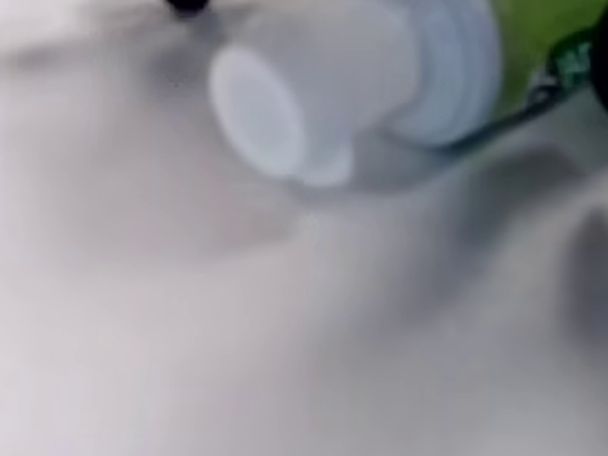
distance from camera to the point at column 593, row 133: 11.9 centimeters
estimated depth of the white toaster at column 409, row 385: white toaster not visible
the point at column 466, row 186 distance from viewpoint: 11.3 centimeters
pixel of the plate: no plate in this image
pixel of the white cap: column 298, row 99
